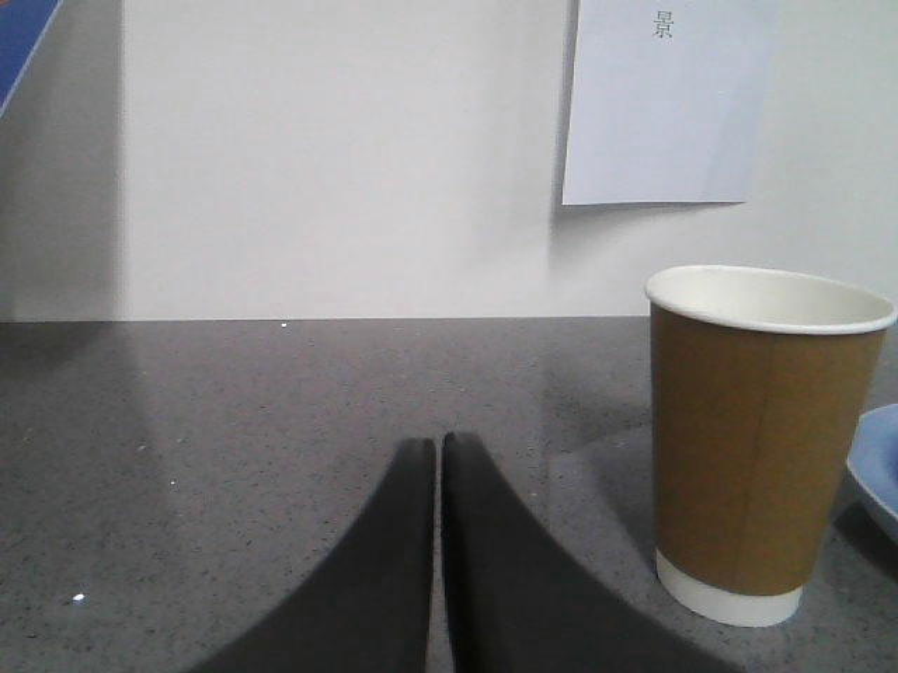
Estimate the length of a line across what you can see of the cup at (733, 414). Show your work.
Real span ≈ 14.6 cm
Edges: (673, 596), (782, 270)
Apparent span = sqrt((782 - 673)^2 + (596 - 270)^2) = 344 px
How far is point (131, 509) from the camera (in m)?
0.344
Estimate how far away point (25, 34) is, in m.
0.414
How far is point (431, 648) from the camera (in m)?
0.254
